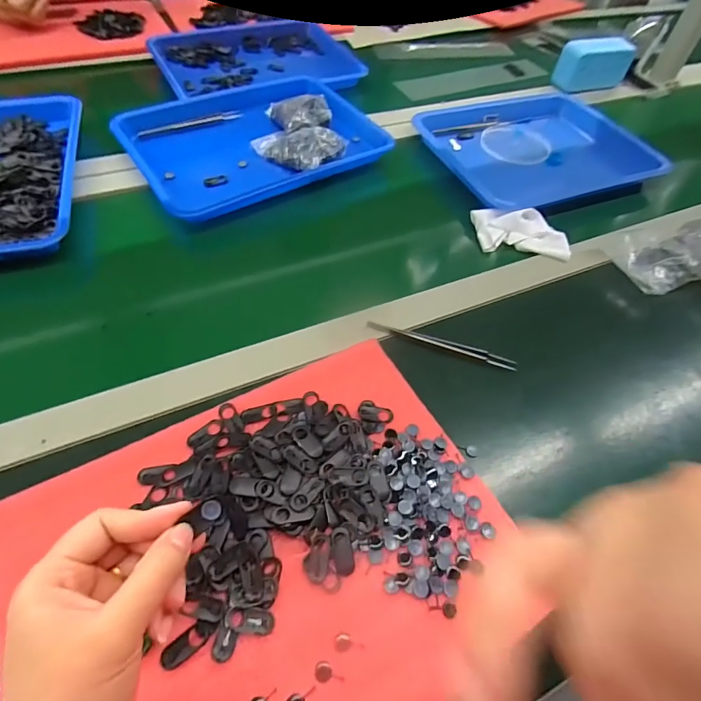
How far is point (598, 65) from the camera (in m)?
0.781
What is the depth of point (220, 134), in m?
0.600
